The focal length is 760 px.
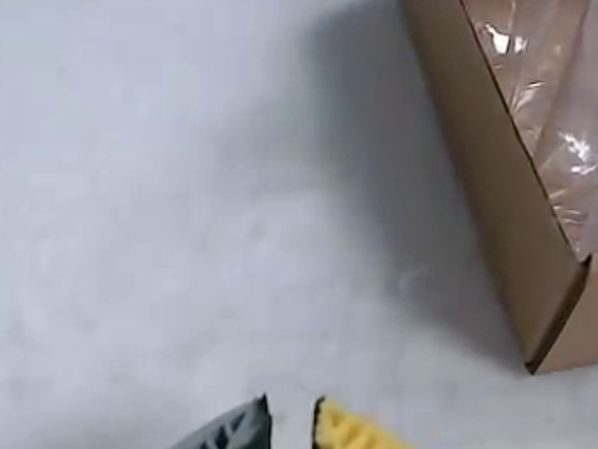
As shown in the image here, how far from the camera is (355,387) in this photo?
8.46 inches

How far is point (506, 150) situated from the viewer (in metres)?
0.199

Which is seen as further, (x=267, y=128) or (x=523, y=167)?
(x=267, y=128)

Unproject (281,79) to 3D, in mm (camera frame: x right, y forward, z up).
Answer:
(-6, 278, 52)

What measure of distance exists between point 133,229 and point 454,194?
0.104 meters

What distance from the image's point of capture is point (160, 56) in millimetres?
287

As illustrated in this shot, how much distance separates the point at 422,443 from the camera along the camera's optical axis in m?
0.205

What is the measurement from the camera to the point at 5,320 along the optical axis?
22.8cm

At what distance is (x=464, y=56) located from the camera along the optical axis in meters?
0.223

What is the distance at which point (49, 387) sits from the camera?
21.6 cm

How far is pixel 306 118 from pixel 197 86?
0.042 metres

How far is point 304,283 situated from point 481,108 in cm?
7.3

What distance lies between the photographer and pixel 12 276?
0.236 meters

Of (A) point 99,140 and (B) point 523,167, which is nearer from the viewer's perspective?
(B) point 523,167

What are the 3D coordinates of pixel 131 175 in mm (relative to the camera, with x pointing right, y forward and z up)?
(-56, 256, 16)

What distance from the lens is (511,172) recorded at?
197mm

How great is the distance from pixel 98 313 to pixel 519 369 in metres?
0.125

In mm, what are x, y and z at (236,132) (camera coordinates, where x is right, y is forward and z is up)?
(-22, 265, 32)

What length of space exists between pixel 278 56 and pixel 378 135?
0.052 meters

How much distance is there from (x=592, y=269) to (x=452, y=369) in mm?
65
